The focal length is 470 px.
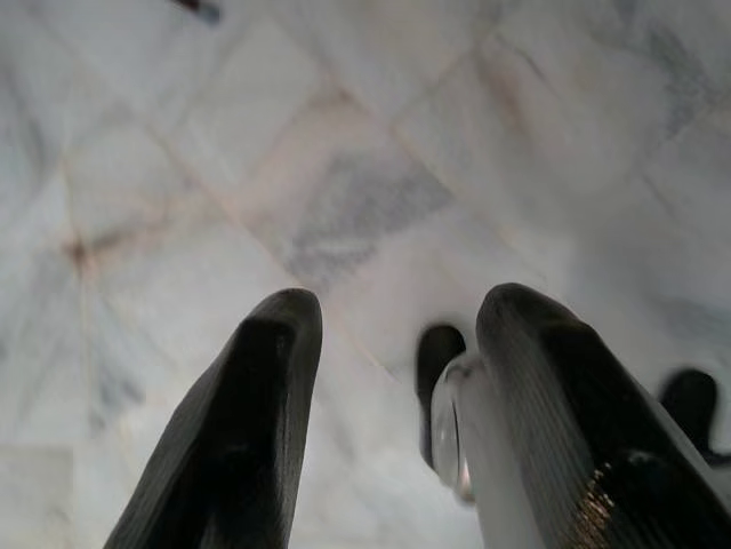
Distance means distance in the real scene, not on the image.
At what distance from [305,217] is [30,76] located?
0.605 meters

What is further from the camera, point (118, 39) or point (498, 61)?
point (118, 39)

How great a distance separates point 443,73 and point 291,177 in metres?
0.269

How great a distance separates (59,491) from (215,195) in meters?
0.545

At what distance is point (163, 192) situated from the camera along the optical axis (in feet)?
2.384

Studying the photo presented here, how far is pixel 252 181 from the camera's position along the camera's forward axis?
27.71 inches

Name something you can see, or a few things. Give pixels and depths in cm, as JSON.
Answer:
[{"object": "pale marble floor", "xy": [287, 173], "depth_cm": 69.7}]

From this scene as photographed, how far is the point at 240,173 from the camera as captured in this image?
70.7 cm

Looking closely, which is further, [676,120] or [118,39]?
[118,39]

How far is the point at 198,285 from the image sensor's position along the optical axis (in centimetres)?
71.4

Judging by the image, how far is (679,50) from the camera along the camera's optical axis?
0.631 m

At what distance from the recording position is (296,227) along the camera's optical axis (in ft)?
2.276

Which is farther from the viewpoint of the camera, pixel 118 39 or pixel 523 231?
pixel 118 39

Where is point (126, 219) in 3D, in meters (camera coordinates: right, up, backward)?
(-0.385, 0.092, -0.736)

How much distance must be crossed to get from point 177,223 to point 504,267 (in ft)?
1.629

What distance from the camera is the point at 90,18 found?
2.716 feet

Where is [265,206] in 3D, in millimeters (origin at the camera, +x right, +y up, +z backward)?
(-155, 106, -700)

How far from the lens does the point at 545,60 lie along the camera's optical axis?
2.145ft
